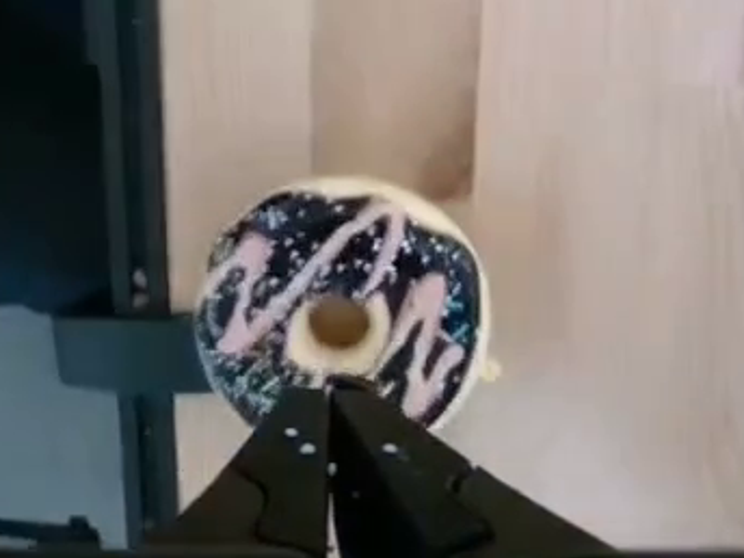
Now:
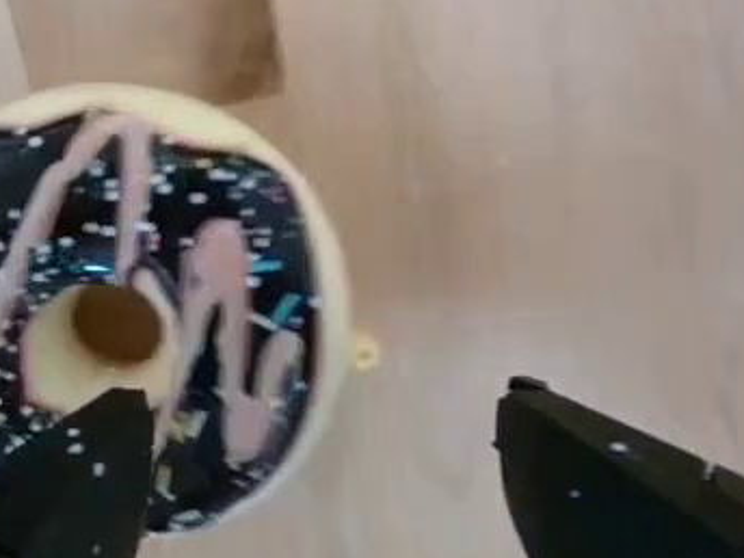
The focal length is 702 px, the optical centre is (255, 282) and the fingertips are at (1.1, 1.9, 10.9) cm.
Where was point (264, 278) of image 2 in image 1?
[451, 311]
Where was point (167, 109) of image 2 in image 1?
[414, 203]
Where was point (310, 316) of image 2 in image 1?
[473, 339]
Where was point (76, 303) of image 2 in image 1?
[316, 305]
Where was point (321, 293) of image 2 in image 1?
[479, 326]
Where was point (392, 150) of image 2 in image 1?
[534, 248]
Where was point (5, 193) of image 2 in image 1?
[312, 233]
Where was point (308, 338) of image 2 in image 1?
[468, 351]
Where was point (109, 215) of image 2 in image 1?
[371, 257]
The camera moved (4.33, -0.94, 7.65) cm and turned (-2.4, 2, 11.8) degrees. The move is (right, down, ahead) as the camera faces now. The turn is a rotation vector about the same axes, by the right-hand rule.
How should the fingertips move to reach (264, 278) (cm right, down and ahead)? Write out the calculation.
Match in image 1: (451, 311)
Lens distortion: small
With the camera's turn undone = (451, 311) rotated by (2.4, -2, -11.8) degrees = (424, 244)
Disparity in x = 424 - 264 = 160 px
Pixels from centre = 424 - 255 = 169 px
Depth = (focal length * move right - pixels from centre * move ahead) / disparity = (702 * 4.33 - 169 * 7.65) / 160 = (3039.66 - 1292.85) / 160 = 1746.81 / 160 = 10.9 cm
Right of the camera = (x - centre x) * depth / focal length = (264 - 255) * 10.9 / 702 = 0.1 cm
Down from the camera = (y - centre y) * depth / focal length = (278 - 282) * 10.9 / 702 = -0.1 cm
From the fingertips = (right, down, depth) - fingertips = (0.1, -0.1, 10.9) - (1.1, 1.9, 10.9) = (-1.0, -2.0, 0.0) cm
Would closing now pinch that exact spot? maybe
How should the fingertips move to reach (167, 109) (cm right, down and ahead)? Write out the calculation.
Match in image 1: (414, 203)
Lens distortion: small
With the camera's turn undone = (414, 203) rotated by (2.4, -2, -11.8) degrees = (367, 145)
Disparity in x = 367 - 167 = 200 px
Pixels from centre = 367 - 255 = 112 px
Depth = (focal length * move right - pixels from centre * move ahead) / disparity = (702 * 4.33 - 112 * 7.65) / 200 = (3039.66 - 856.8) / 200 = 2182.86 / 200 = 10.9 cm
Right of the camera = (x - centre x) * depth / focal length = (167 - 255) * 10.9 / 702 = -1.4 cm
Down from the camera = (y - centre y) * depth / focal length = (109 - 282) * 10.9 / 702 = -2.7 cm
From the fingertips = (right, down, depth) - fingertips = (-1.4, -2.7, 10.9) - (1.1, 1.9, 10.9) = (-2.5, -4.6, 0.0) cm
Would closing now pinch that exact spot? no
